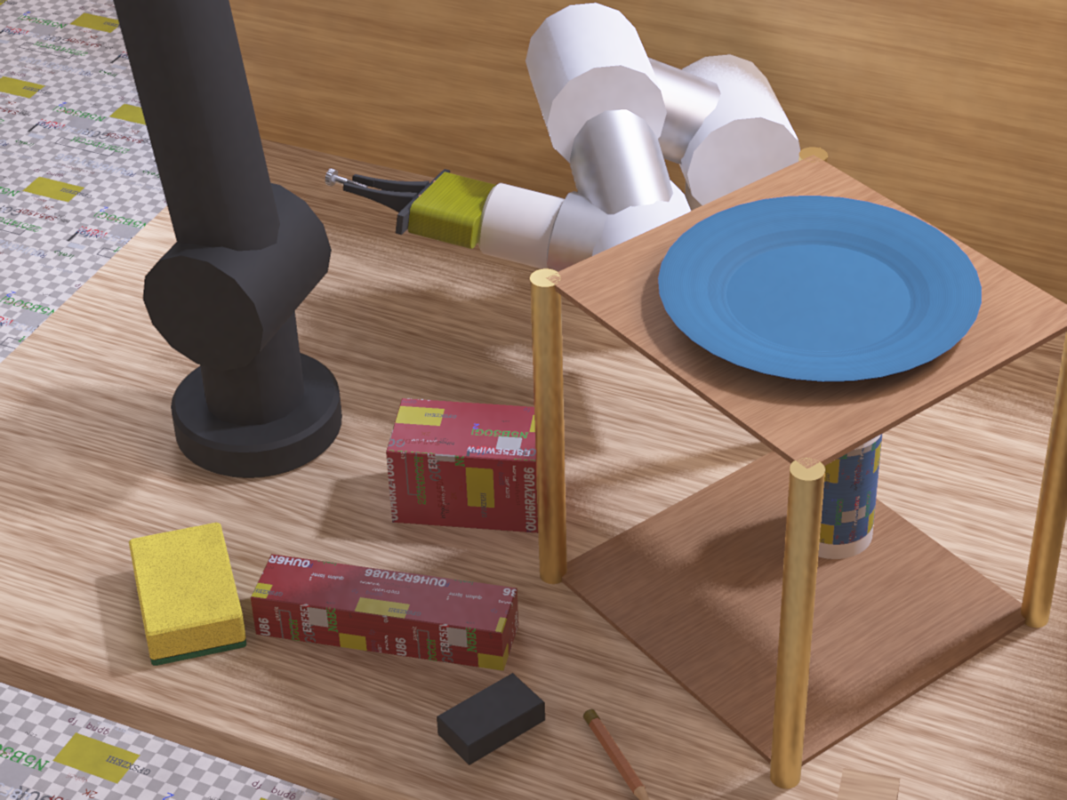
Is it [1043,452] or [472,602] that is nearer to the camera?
[472,602]

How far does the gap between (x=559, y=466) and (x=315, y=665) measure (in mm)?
235

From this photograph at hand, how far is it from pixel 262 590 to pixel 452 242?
33.0 centimetres

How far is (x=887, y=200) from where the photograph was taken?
1534mm

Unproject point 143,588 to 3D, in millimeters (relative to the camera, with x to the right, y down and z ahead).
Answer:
(-293, 141, 1592)

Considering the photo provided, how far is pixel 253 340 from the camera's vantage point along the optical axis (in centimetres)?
165.0

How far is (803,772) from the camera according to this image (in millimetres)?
1477

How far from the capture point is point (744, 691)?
1.533m

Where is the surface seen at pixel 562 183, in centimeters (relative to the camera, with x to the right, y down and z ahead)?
(2.8, -20.8, 203.3)

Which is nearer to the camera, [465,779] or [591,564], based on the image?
[465,779]

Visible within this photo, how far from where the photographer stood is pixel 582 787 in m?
1.472

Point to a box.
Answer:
(463,466)

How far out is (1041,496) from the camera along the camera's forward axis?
1.513 metres

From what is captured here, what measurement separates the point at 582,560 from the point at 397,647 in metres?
0.169

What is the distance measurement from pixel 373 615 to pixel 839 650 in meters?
0.345

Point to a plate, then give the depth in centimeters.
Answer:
[820, 288], 144.3 centimeters

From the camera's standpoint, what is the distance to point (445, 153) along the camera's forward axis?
207.2 cm

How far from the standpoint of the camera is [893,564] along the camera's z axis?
1635 mm

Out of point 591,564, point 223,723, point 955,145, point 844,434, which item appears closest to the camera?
point 844,434
